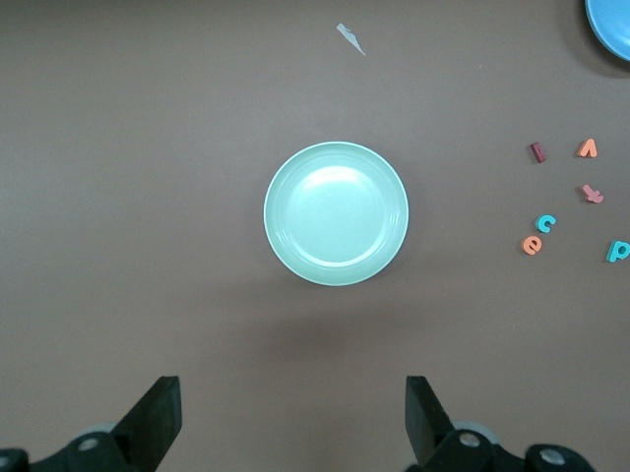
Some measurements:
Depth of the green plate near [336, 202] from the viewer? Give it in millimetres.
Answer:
Depth: 535 millimetres.
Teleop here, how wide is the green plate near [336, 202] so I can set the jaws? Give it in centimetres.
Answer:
Roughly 19.6 centimetres.
